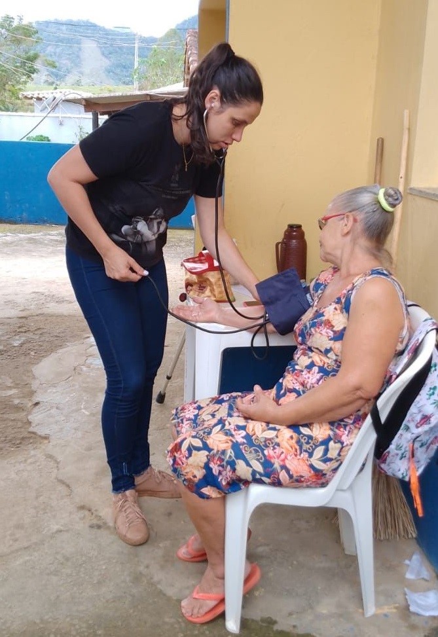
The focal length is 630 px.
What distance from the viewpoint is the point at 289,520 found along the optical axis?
2.27 m

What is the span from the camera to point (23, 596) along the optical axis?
6.11ft

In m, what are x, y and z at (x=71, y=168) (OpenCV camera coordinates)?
(-0.41, -0.42, 1.76)

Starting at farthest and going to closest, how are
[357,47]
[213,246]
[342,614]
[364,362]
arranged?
1. [357,47]
2. [213,246]
3. [342,614]
4. [364,362]

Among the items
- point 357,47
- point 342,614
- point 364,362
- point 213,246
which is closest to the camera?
point 364,362

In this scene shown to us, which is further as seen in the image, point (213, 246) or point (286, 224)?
point (286, 224)

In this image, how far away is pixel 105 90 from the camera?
4459 centimetres

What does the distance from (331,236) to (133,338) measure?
2.36 ft

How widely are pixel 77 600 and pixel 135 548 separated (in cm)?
29

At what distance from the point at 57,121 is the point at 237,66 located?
20.3 metres

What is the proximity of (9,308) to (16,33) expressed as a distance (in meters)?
33.0

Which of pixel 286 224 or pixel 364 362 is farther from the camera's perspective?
pixel 286 224

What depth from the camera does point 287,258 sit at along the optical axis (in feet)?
9.43

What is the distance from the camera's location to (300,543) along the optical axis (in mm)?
2143

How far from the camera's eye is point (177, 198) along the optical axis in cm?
198

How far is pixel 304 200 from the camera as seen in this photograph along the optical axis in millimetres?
2990

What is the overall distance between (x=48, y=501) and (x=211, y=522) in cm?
92

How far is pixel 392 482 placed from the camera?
6.94ft

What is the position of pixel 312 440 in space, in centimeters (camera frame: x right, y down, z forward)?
(25, 32, 165)

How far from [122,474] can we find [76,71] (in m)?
79.4

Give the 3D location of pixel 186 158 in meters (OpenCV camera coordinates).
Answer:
(-0.10, -0.49, 1.92)

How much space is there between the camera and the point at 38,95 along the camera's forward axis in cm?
2211
